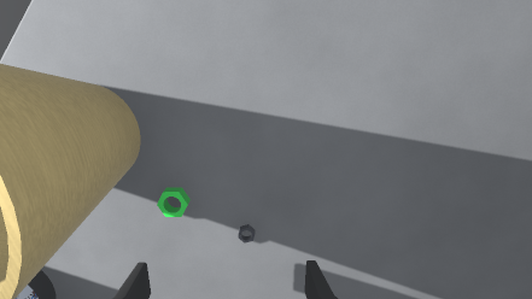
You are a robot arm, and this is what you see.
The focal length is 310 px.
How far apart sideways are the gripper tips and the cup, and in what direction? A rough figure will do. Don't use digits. Left four centimetres.
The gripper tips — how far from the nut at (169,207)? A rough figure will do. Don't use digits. Six centimetres.
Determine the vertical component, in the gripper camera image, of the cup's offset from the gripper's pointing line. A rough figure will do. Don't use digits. Up seven centimetres.
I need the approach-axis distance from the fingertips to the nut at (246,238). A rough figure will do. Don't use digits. Four centimetres.
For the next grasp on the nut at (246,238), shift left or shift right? Right.
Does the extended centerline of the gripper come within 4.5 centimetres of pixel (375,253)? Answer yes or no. No.
